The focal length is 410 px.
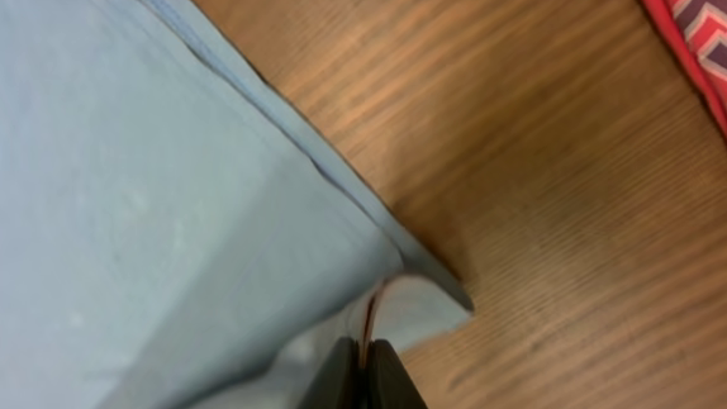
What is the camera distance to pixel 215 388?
0.783 ft

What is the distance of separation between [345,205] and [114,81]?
0.128 m

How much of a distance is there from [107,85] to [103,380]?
0.178 meters

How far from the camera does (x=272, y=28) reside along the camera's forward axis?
7.18 inches

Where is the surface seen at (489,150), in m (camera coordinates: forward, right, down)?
(0.182, 0.056, -0.024)

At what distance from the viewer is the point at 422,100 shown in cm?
18.1

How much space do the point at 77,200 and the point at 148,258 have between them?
49mm

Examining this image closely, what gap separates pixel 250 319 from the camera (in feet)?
0.730

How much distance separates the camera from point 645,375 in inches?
7.78

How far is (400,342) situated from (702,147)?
15.9cm

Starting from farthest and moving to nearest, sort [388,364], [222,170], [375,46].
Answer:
[222,170], [375,46], [388,364]

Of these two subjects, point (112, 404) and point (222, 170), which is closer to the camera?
point (222, 170)

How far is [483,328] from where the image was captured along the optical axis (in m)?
0.204

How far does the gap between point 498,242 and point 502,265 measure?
0.012m

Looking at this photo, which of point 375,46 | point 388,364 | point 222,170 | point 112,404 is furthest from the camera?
point 112,404

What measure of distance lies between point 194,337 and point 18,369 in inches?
5.14

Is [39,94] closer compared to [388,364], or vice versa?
[388,364]

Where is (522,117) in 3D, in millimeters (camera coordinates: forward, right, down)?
(177, 68, -37)

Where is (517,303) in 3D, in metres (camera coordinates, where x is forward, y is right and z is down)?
(0.198, 0.075, 0.048)

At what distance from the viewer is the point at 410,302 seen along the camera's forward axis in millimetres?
204

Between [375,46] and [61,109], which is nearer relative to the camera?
[375,46]

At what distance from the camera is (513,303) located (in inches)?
7.82

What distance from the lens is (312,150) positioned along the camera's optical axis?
194 mm
